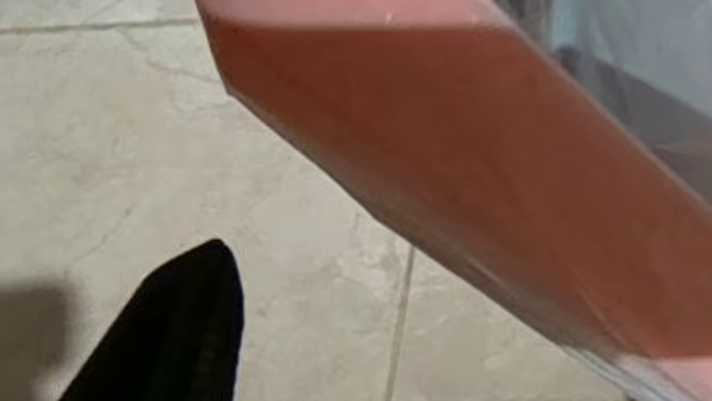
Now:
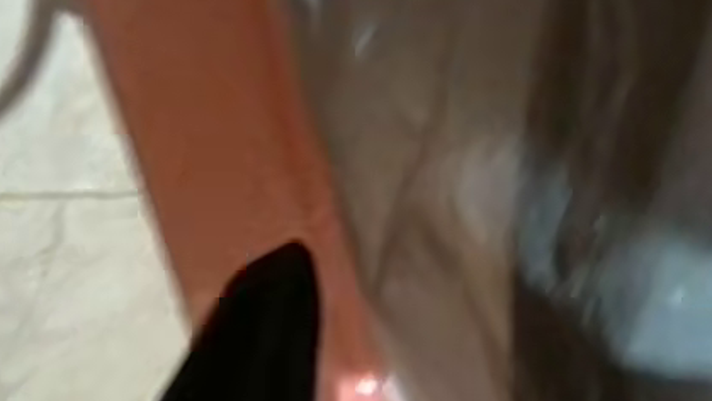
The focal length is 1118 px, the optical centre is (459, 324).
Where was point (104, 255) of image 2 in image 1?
out of view
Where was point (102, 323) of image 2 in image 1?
out of view
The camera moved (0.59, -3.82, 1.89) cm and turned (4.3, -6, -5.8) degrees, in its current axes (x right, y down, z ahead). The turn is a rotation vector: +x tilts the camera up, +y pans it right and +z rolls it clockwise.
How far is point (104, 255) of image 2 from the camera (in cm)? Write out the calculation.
Same point in image 1: out of view, so can't triangulate
Depth by eye ≈ 37.6 cm
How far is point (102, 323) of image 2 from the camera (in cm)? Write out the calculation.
Same point in image 1: out of view, so can't triangulate
Depth by eye ≈ 39.2 cm
